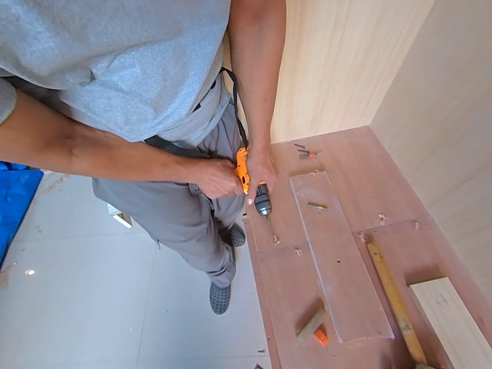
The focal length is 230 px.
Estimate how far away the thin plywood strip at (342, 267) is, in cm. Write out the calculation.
Edge pixels: (311, 172), (366, 338)
Physical size ≈ 41.4 cm
Size in the image = √((366 − 311)² + (338 − 172)²) = 175 px
Distance from the camera = focal length × physical size / size in the image = 230 × 41.4 / 175 = 54.4 cm
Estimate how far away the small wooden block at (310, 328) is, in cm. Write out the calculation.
Edge pixels: (324, 311), (299, 341)
Physical size ≈ 7.8 cm
Size in the image = √((324 − 299)² + (341 − 311)²) = 39 px
Distance from the camera = focal length × physical size / size in the image = 230 × 7.8 / 39 = 46.0 cm
